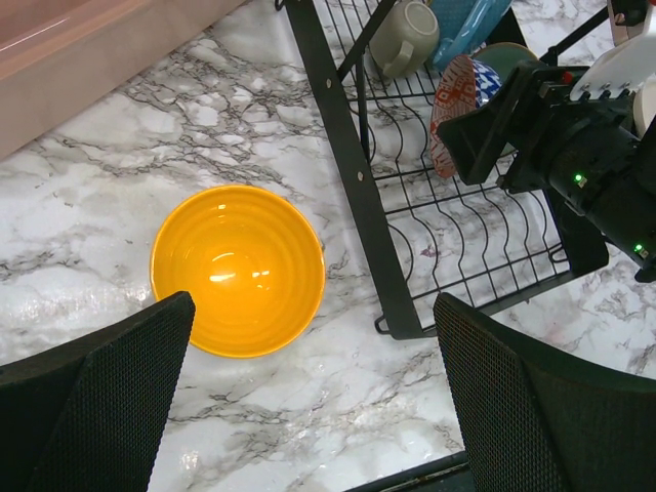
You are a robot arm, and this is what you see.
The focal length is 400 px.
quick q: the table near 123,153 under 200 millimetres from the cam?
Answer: no
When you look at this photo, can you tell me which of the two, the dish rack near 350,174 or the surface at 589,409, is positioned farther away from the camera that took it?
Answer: dish rack near 350,174
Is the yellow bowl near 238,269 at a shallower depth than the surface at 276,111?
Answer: yes
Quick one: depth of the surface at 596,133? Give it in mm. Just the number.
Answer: 268
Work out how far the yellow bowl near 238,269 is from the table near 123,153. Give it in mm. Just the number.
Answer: 144
